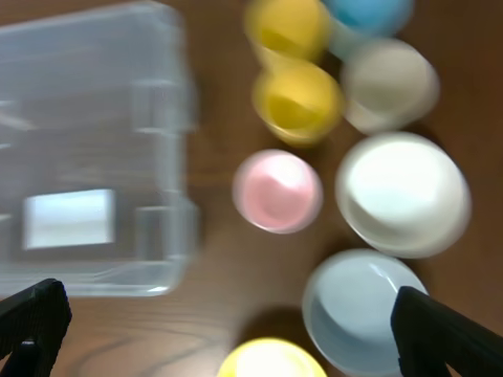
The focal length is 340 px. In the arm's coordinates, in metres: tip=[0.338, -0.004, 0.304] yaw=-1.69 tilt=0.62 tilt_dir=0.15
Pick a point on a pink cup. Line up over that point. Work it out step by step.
Pink cup: pixel (276, 182)
Going straight down, the gripper lands at: (276, 260)
Gap right in the picture ≈ 0.001 m
Gap up in the picture ≈ 0.091 m
Picture right, in the arm's axes = (cos(yaw), sin(yaw)) = (cos(-1.69), sin(-1.69)) = (-0.119, -0.993)
Picture up, in the arm's axes = (-sin(yaw), cos(yaw)) = (0.993, -0.119)
Move = gap right * picture right + gap up * picture up = 0.001 * (-0.119, -0.993) + 0.091 * (0.993, -0.119) = (0.090, -0.012) m
Target = tip + move = (0.338, -0.004) + (0.090, -0.012) = (0.428, -0.016) m
Length of the move = sqrt(0.090^2 + (-0.012)^2) = 0.091 m
Lined up before the move (within 0.02 m)? 0.091 >= 0.02, so no
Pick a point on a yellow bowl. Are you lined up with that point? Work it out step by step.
Yellow bowl: pixel (268, 356)
Going straight down, the gripper lands at: (276, 260)
Gap right in the picture ≈ -0.009 m
Gap up in the picture ≈ -0.108 m
Picture right, in the arm's axes = (cos(yaw), sin(yaw)) = (cos(-1.69), sin(-1.69)) = (-0.119, -0.993)
Picture up, in the arm's axes = (-sin(yaw), cos(yaw)) = (0.993, -0.119)
Move = gap right * picture right + gap up * picture up = -0.009 * (-0.119, -0.993) + (-0.108) * (0.993, -0.119) = (-0.106, 0.022) m
Target = tip + move = (0.338, -0.004) + (-0.106, 0.022) = (0.232, 0.018) m
Length of the move = sqrt((-0.106)^2 + 0.022^2) = 0.108 m
Lined up (within 0.02 m)? 0.108 >= 0.02, so no
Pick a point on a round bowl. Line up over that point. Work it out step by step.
Round bowl: pixel (401, 189)
Going straight down, the gripper lands at: (276, 260)
Gap right in the picture ≈ 0.141 m
Gap up in the picture ≈ 0.080 m
Picture right, in the arm's axes = (cos(yaw), sin(yaw)) = (cos(-1.69), sin(-1.69)) = (-0.119, -0.993)
Picture up, in the arm's axes = (-sin(yaw), cos(yaw)) = (0.993, -0.119)
Move = gap right * picture right + gap up * picture up = 0.141 * (-0.119, -0.993) + 0.080 * (0.993, -0.119) = (0.063, -0.150) m
Target = tip + move = (0.338, -0.004) + (0.063, -0.150) = (0.401, -0.154) m
Length of the move = sqrt(0.063^2 + (-0.150)^2) = 0.163 m
Lined up before the move (within 0.02 m)? 0.163 >= 0.02, so no
